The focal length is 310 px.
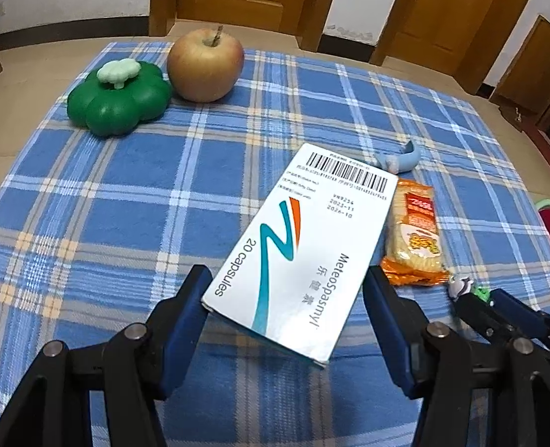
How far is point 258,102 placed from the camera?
27.3cm

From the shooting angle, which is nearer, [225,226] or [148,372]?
[148,372]

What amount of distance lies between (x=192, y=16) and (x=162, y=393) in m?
2.049

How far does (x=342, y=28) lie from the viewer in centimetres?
146.4

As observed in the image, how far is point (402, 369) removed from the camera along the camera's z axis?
7.0 cm

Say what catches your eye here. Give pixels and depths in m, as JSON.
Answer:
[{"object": "orange snack packet", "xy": [411, 233], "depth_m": 0.188}, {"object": "blue plaid tablecloth", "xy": [106, 221], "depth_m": 0.175}, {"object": "white medicine box", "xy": [299, 251], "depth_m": 0.110}, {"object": "green pumpkin-shaped container", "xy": [118, 97], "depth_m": 0.207}, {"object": "apple", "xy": [205, 64], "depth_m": 0.219}]

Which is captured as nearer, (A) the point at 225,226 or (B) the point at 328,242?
(B) the point at 328,242

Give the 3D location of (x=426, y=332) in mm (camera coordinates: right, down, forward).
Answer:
(41, 31, 74)

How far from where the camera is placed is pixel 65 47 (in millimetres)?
1243

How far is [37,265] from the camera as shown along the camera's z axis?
0.147 m

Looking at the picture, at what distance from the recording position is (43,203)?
6.69 inches

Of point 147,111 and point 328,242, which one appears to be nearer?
point 328,242

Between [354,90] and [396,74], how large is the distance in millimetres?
1686

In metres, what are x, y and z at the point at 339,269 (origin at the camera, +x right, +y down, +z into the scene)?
(0.023, 0.017, 0.106)

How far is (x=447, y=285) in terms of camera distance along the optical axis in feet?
0.641

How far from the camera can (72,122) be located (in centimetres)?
21.6

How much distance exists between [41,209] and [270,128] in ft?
0.643

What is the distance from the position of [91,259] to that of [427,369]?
6.95 inches
